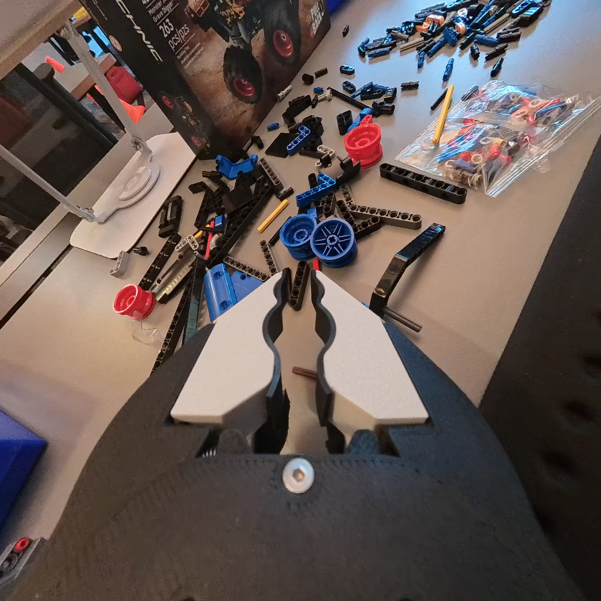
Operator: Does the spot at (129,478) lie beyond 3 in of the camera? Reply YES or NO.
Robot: NO
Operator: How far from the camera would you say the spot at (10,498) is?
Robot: 0.199 m
